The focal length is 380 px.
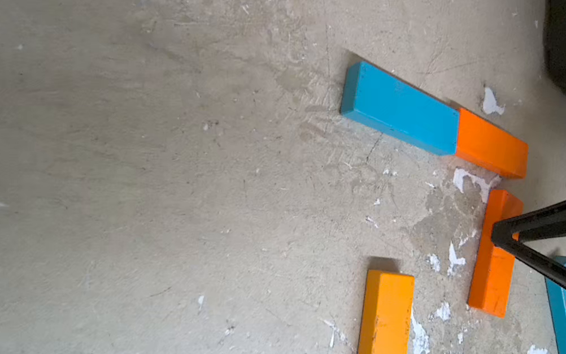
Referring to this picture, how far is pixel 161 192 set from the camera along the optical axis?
0.184 metres

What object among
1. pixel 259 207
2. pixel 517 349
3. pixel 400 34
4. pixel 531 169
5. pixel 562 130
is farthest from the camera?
pixel 562 130

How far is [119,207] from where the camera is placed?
0.177 m

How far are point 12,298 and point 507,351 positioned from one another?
1.059 feet

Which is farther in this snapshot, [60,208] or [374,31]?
[374,31]

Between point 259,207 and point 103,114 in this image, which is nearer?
point 103,114

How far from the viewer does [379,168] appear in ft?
0.779

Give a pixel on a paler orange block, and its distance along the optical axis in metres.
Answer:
[380, 352], 0.213 metres

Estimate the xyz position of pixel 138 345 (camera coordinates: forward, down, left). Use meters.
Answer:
(0.177, 0.068, 0.060)

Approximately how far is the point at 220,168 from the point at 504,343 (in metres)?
0.264

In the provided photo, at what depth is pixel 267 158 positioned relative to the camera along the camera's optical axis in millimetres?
206

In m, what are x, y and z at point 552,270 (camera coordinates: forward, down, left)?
(0.221, 0.058, -0.177)

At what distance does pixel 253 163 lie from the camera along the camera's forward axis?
0.202 meters

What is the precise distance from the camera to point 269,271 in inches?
7.99

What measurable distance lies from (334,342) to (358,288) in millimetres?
32

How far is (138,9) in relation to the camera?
0.606 feet

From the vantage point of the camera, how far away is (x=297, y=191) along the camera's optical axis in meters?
0.212

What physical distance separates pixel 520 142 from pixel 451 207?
8.6 centimetres
